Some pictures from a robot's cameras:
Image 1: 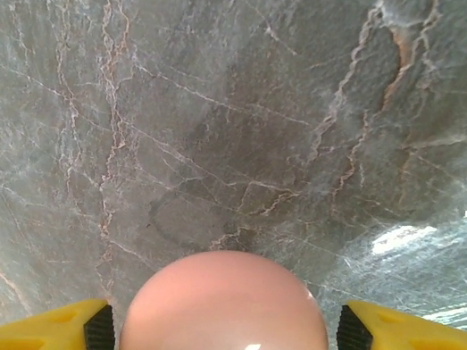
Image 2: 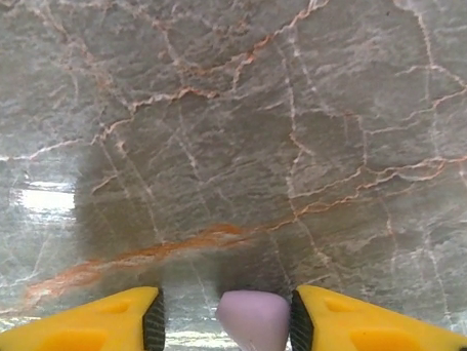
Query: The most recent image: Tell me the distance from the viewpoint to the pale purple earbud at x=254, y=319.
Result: The camera is separated from the pale purple earbud at x=254, y=319 by 8.6 cm.
